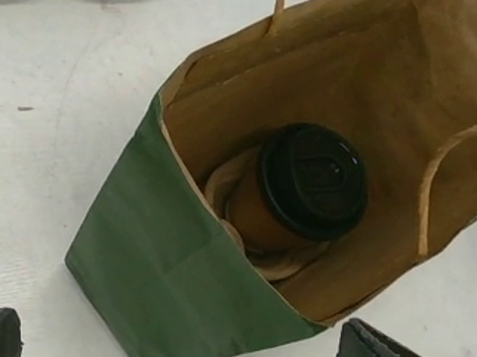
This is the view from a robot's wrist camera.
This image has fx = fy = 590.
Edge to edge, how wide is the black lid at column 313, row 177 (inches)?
3.0
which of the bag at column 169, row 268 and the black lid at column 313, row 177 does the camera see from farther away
black lid
